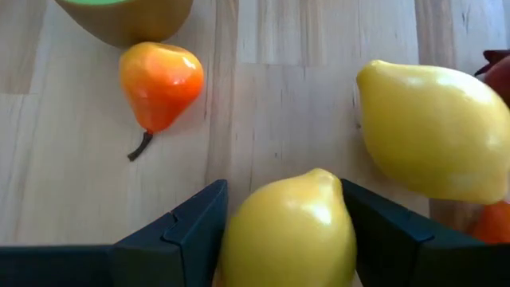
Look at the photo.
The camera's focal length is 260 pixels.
Could you estimate how far the lemon at x=288, y=231 is from the fingertips of the gripper (mm)? Leave out the unit.
38
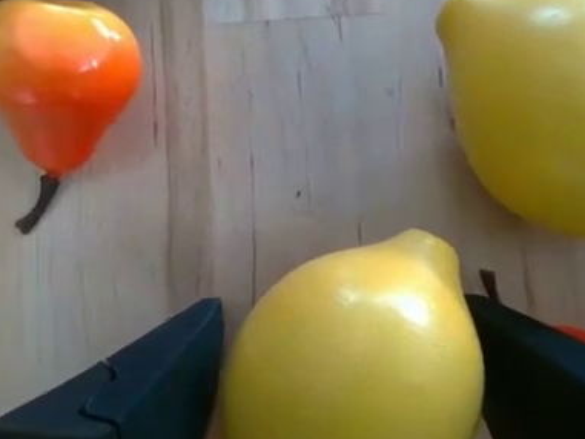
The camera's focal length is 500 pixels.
Could you estimate how far the orange pear-shaped fruit at x=54, y=66 is from the fingertips of the gripper (mm)? Leave out the unit.
75
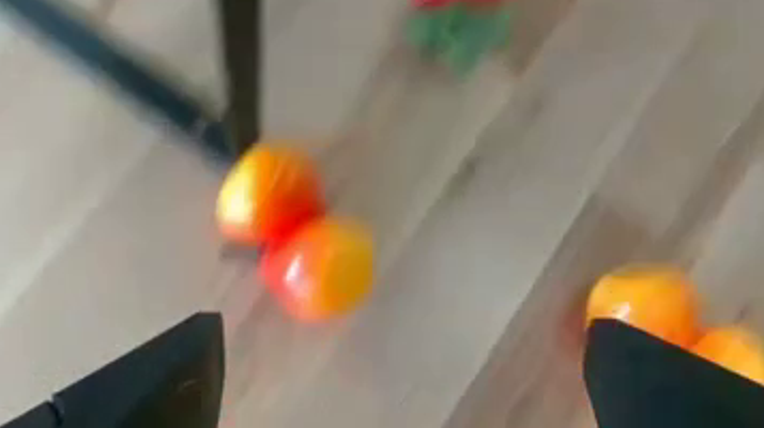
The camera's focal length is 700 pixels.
Could you estimate how far the strawberry at x=461, y=13 is from the fingertips of the gripper (mm)? Leave out the unit.
161
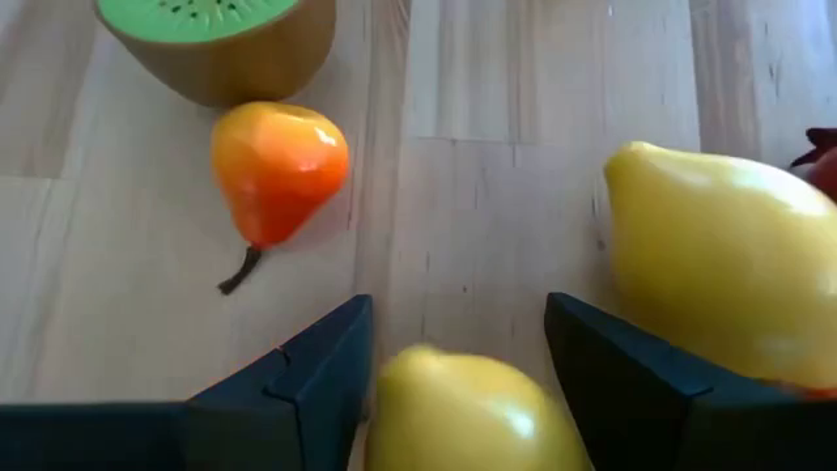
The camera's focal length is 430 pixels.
Could you estimate how far the lemon at x=719, y=262 is from the fingertips of the gripper (mm)? Leave out the unit.
55
